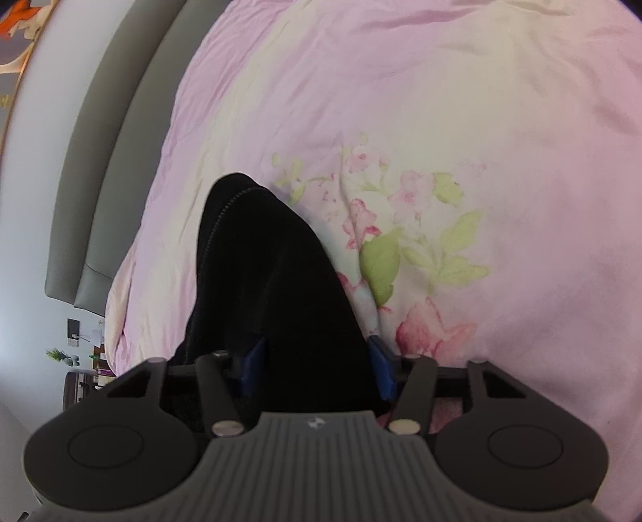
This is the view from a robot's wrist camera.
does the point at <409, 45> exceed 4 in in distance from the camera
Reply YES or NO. YES
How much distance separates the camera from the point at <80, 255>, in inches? 45.4 in
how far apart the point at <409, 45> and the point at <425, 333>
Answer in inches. 8.6 in
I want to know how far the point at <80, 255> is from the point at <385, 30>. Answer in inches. 61.9 in
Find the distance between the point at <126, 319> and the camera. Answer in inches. 38.0 in
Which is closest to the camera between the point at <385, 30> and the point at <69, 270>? the point at <385, 30>
